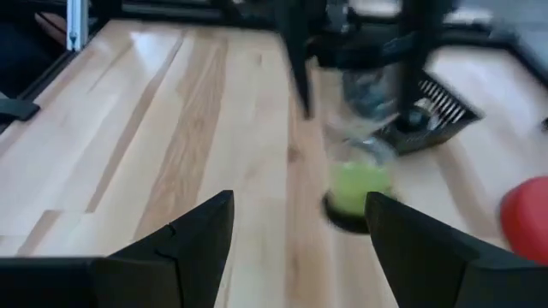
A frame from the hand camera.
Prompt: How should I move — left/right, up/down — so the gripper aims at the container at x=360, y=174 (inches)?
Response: Needs 1.2 in to the right and 0.0 in up to point at the container at x=360, y=174.

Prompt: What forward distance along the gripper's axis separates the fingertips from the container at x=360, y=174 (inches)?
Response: Approximately 0.9 in.

